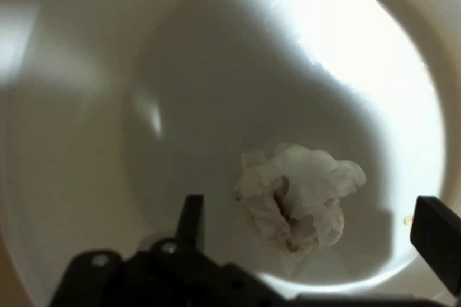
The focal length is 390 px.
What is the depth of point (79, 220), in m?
0.157
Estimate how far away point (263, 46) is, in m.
0.192
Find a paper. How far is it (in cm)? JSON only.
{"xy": [298, 191], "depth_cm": 16.6}
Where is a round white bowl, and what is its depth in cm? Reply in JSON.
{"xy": [58, 134], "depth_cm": 14.3}
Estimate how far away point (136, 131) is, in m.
0.198
